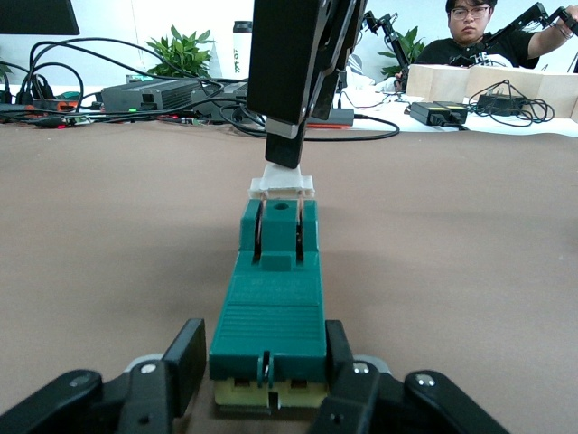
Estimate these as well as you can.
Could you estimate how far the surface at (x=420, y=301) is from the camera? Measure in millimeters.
About 198 mm.
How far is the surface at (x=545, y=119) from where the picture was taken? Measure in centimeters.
About 74.9 cm.
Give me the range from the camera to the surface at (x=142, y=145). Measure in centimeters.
About 50.0 cm.
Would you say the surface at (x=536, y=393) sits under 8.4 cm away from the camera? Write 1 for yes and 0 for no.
0
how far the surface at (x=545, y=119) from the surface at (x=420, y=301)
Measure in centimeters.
About 77.4 cm.
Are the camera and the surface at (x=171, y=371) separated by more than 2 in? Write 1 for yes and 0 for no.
1
